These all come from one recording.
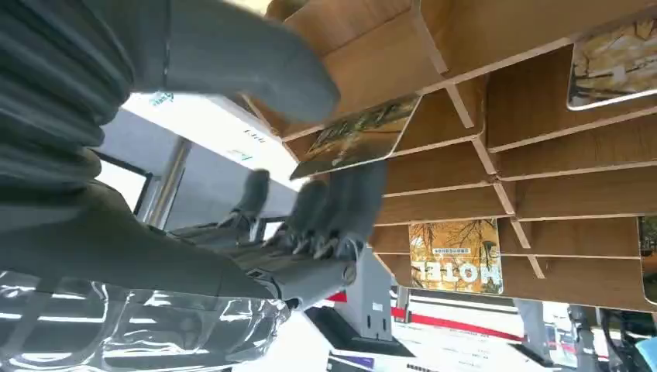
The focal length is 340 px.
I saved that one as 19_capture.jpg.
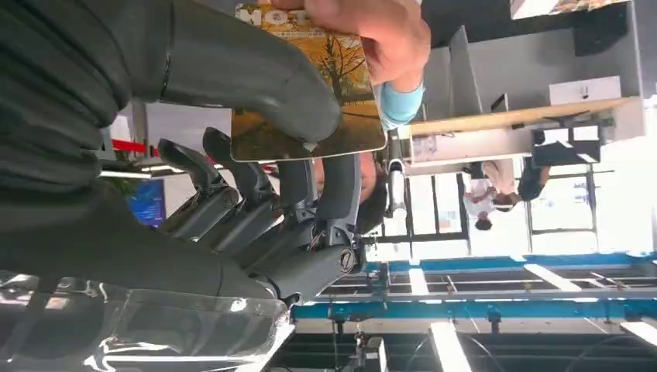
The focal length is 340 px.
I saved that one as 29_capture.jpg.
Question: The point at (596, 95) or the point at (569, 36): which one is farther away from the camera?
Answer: The point at (569, 36)

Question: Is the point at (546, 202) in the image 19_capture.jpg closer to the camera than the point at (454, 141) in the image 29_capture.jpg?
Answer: Yep

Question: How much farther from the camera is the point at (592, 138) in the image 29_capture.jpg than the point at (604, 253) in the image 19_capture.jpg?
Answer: 251.3 cm

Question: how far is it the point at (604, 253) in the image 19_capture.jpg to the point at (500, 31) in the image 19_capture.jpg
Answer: 10.8 cm

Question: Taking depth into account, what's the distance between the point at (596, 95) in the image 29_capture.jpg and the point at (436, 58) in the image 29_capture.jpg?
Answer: 124.2 cm

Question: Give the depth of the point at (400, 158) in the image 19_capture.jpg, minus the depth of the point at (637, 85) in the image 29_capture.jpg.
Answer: -216.5 cm

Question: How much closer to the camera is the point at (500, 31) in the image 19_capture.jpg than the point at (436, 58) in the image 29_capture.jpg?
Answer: 287.9 cm

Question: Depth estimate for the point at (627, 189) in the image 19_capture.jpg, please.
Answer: 13.0 cm

